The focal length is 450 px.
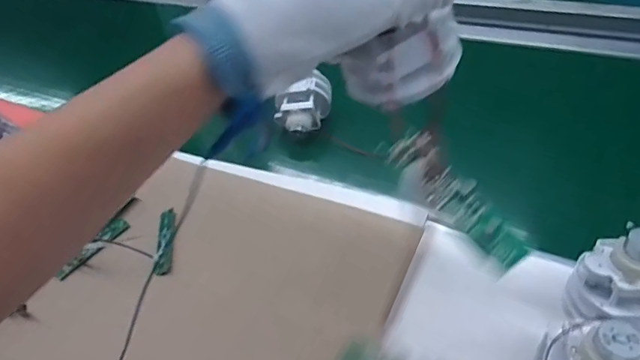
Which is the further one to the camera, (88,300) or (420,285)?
(88,300)

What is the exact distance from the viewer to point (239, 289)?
470mm

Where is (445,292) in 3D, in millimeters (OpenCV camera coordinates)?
(116, 103, 416)

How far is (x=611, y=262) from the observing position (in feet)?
1.074

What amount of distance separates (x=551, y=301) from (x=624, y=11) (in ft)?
2.103

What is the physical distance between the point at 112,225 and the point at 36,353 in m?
0.138

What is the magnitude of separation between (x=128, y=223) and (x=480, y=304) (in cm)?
36.5

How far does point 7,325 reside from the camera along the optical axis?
0.408 m

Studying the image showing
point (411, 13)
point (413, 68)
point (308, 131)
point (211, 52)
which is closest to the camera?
point (211, 52)

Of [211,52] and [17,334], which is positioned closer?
[211,52]

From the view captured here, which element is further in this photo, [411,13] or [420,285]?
[420,285]

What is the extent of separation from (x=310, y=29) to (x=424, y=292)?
29.7 cm

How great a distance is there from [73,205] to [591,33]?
820 mm

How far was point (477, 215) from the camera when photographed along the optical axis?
0.202 metres

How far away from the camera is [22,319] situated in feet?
1.359

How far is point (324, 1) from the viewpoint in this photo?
195 millimetres

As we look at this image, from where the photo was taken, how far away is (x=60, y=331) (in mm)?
449

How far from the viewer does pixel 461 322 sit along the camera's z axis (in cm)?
40.5

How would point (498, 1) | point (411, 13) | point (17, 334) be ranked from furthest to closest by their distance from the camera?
point (498, 1), point (17, 334), point (411, 13)

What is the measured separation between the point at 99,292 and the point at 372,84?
0.374 meters

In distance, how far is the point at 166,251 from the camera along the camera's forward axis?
17.57 inches

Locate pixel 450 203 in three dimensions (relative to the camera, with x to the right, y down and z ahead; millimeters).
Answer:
(60, 11, 205)

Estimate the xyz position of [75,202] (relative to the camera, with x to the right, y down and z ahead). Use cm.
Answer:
(-10.3, 0.9, 19.1)
